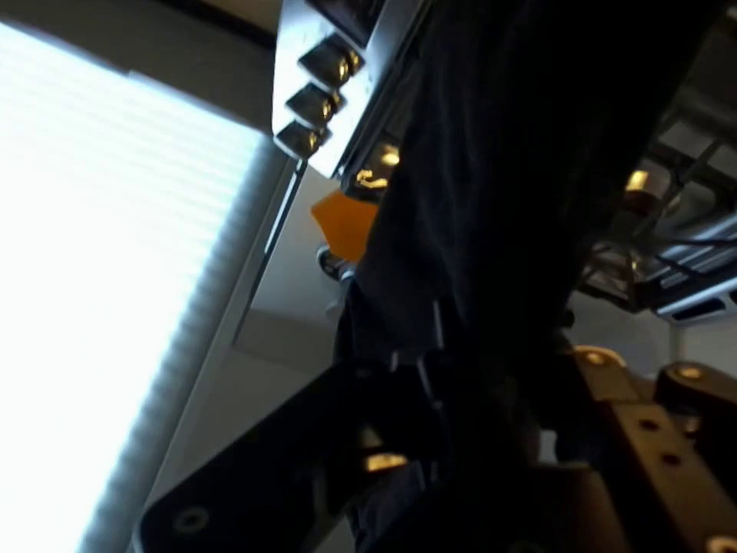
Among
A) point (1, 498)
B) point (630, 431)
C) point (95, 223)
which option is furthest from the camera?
point (95, 223)

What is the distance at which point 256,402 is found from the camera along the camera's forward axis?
1282 millimetres

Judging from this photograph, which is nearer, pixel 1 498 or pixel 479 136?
pixel 479 136

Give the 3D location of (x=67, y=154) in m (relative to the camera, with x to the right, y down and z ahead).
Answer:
(-0.747, -0.303, 1.428)

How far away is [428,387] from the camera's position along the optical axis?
117mm

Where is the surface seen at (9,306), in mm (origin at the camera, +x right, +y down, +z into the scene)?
(-764, 63, 1226)

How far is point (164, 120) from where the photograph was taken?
1558mm

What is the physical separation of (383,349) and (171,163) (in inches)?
56.06

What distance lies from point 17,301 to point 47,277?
76mm

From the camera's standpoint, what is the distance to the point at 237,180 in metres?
1.534

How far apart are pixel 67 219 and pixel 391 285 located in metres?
1.353

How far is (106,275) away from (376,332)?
125.2cm

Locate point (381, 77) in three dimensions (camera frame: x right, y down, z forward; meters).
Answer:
(0.014, -0.211, 0.600)

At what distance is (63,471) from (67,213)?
0.585m

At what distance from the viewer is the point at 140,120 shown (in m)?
1.538

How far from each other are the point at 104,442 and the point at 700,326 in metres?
1.129

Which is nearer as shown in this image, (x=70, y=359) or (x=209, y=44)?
(x=70, y=359)

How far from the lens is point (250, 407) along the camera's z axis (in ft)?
4.171

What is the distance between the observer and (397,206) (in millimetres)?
204

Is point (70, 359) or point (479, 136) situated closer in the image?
point (479, 136)

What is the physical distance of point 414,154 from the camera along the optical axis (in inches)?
7.67

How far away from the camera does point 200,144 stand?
155.4cm

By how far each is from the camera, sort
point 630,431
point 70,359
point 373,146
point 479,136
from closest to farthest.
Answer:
point 630,431 < point 479,136 < point 373,146 < point 70,359
